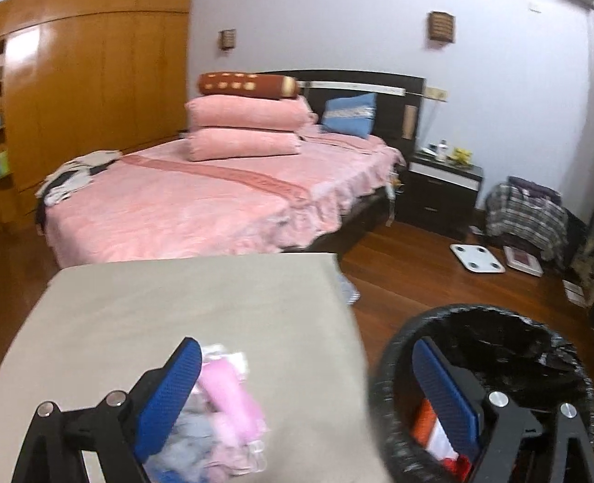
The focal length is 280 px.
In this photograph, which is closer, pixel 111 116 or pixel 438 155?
pixel 438 155

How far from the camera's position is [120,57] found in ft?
7.10

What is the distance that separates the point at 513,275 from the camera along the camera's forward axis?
4.322ft

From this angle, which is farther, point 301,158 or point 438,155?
point 438,155

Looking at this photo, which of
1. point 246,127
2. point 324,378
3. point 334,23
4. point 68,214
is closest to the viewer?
point 324,378

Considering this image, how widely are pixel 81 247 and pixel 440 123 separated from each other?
7.166 feet

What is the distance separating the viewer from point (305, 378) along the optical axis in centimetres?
29.5

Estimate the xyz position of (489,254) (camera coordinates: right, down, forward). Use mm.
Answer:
(1215, 56, 1502)

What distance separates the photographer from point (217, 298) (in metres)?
0.41

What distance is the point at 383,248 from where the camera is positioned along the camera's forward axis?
1540 millimetres

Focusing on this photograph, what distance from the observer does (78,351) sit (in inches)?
11.50

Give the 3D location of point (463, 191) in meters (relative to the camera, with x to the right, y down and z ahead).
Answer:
(1.019, -0.328, 1.516)

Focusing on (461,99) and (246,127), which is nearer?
(246,127)

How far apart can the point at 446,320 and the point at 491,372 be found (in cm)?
15.1

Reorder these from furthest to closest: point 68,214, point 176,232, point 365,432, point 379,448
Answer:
point 68,214 → point 176,232 → point 365,432 → point 379,448

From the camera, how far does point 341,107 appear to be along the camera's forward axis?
76.45 inches

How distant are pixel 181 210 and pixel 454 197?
153.9 cm

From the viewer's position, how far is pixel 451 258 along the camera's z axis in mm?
1477

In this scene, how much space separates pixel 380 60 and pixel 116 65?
2679mm

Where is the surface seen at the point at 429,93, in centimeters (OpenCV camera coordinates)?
(94.5, -110.5, 171.4)

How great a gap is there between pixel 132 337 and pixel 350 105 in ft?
6.62

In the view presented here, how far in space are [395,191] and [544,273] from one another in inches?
46.81

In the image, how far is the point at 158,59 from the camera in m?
2.58
